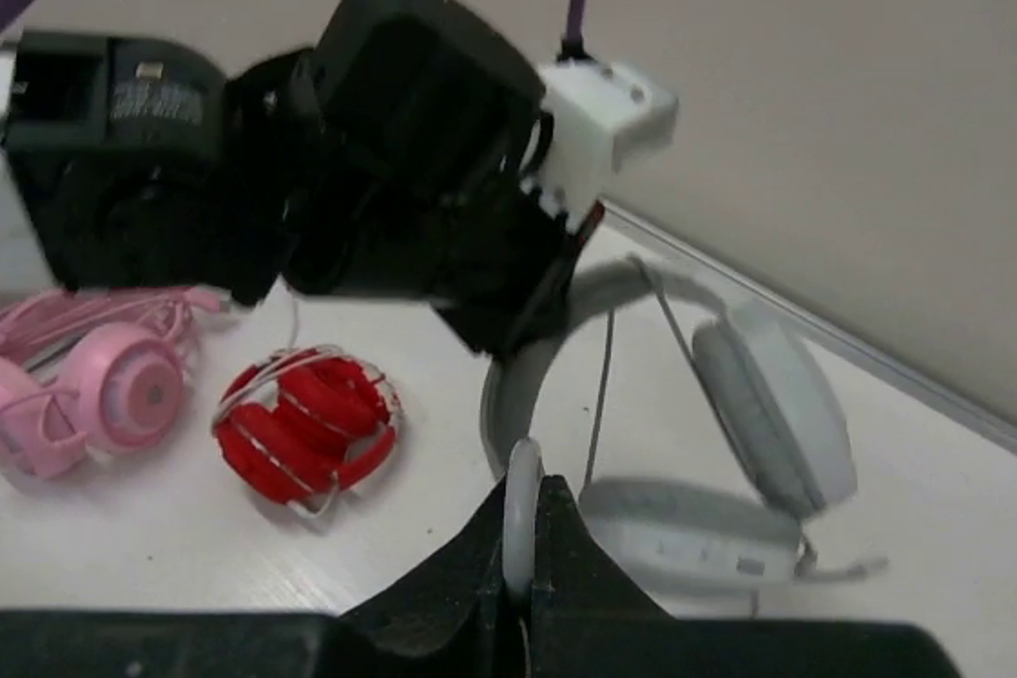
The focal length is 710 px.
- If image x increased to the left instead, would the x of the pink headset @ <113, 397> minus the x of the glossy red headset @ <330, 430> be positive or negative?
= positive
- After spinning the image a half circle, would the glossy red headset @ <330, 430> lie right or left of centre?
= right
- Is the pink headset @ <113, 397> most distant from the right or left edge of the photo?
= right
